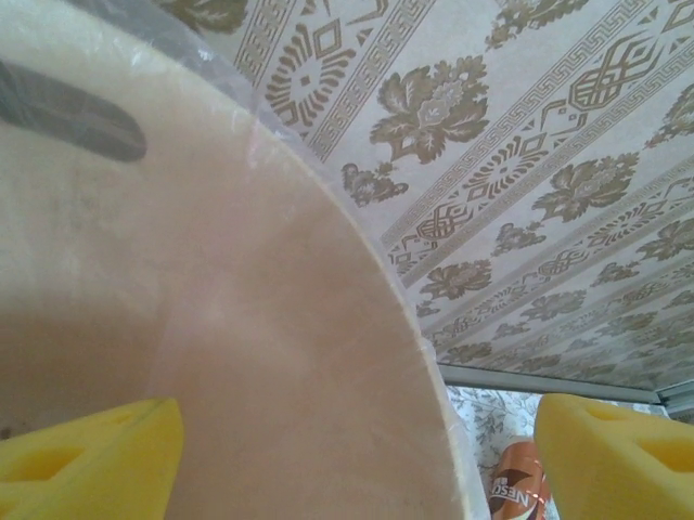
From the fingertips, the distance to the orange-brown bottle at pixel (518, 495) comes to 438 millimetres.
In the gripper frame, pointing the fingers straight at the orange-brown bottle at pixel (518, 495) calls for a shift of 173 millimetres to the right and 339 millimetres down.
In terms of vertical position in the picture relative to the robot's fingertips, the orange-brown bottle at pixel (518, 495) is further down.
